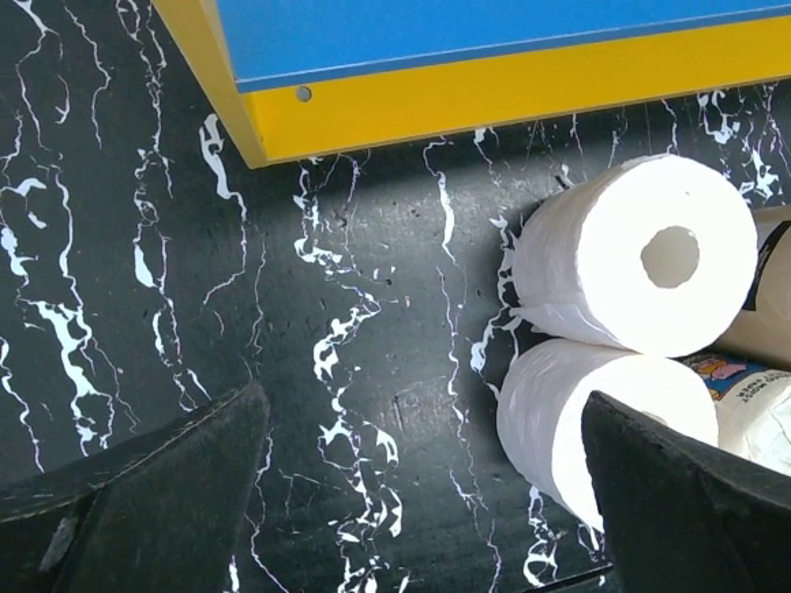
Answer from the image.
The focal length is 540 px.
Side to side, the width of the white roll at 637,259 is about 5.3 in.
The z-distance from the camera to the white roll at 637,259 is 11.2 in.
